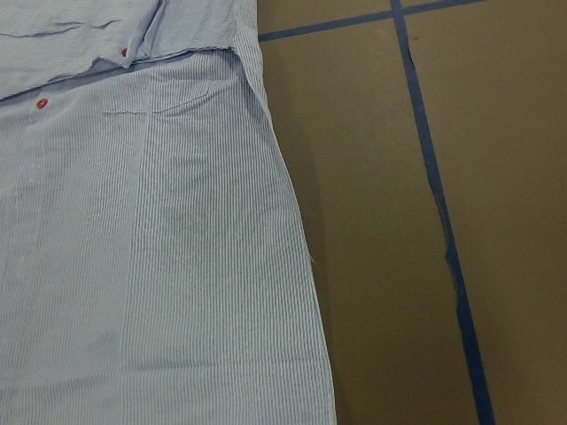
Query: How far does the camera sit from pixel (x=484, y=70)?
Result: 36.9 cm
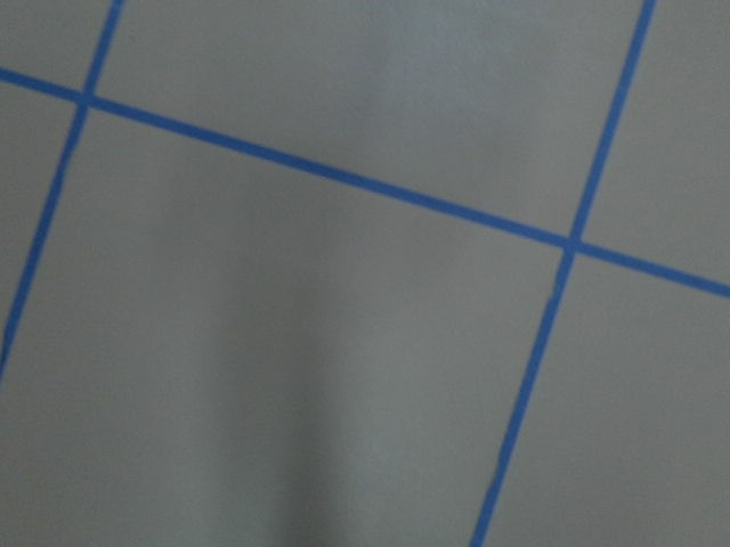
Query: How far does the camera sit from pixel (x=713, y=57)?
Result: 41.3 cm
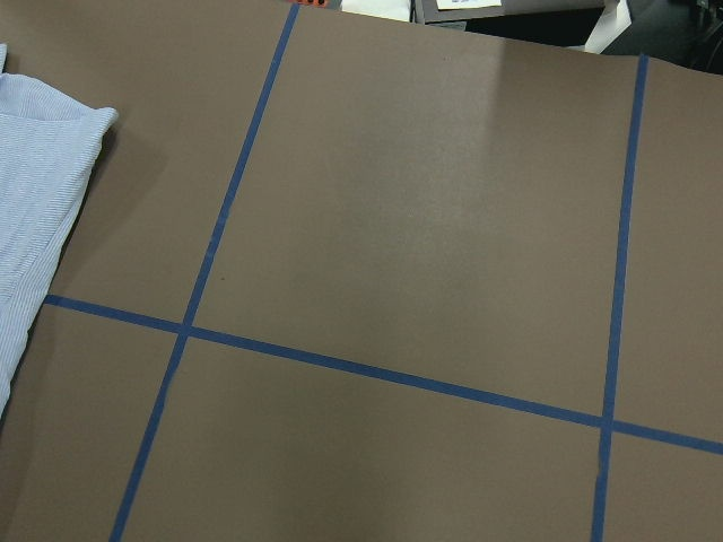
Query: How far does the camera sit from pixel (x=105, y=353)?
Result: 49.6 cm
